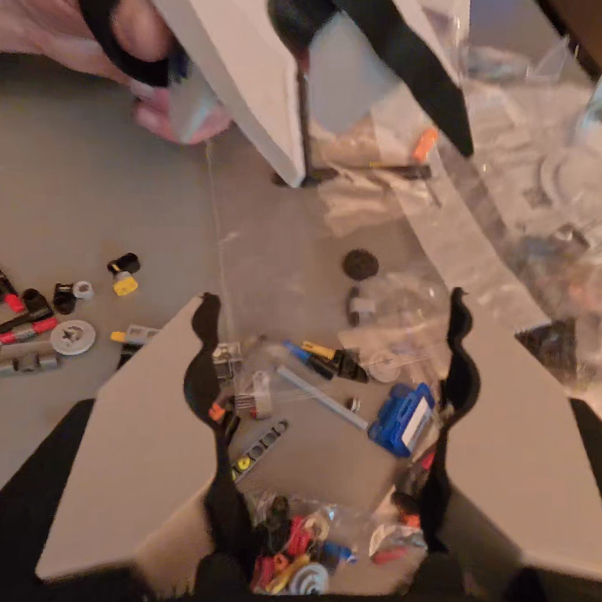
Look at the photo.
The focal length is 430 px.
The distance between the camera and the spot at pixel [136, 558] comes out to 2 in.
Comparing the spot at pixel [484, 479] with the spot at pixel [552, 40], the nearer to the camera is the spot at pixel [484, 479].
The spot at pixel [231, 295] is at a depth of 10 in.
